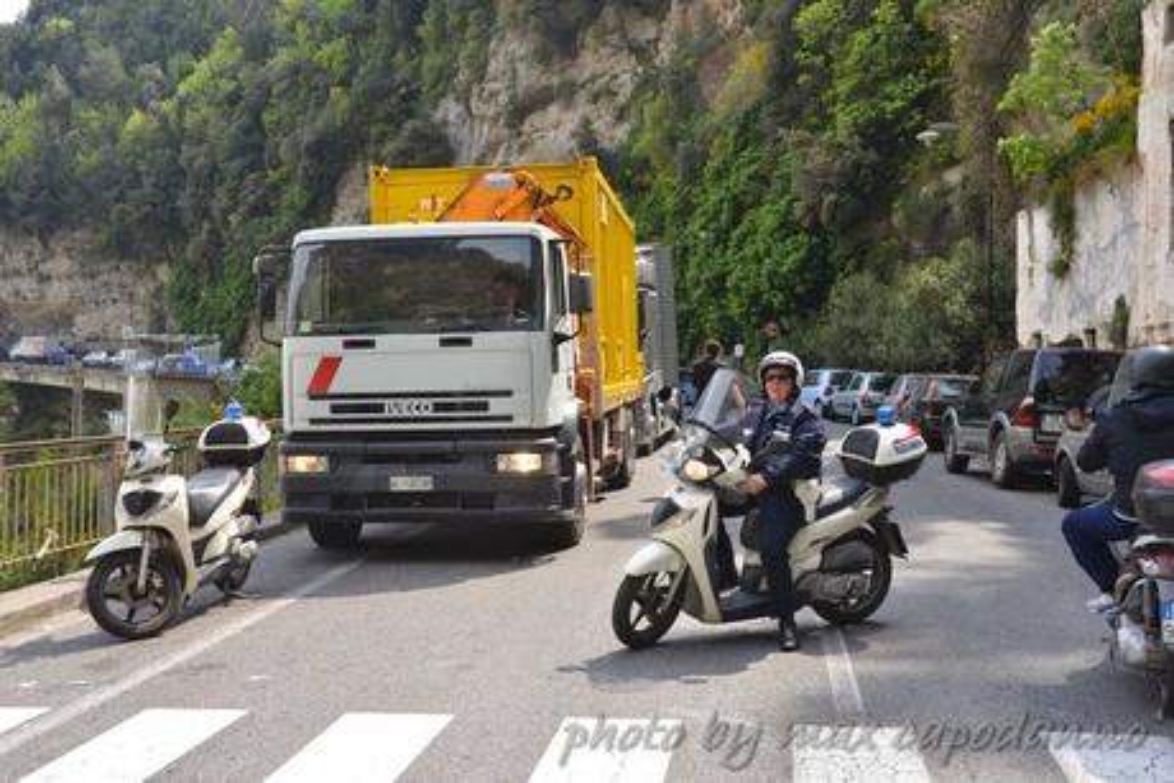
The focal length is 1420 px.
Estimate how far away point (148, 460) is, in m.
8.602
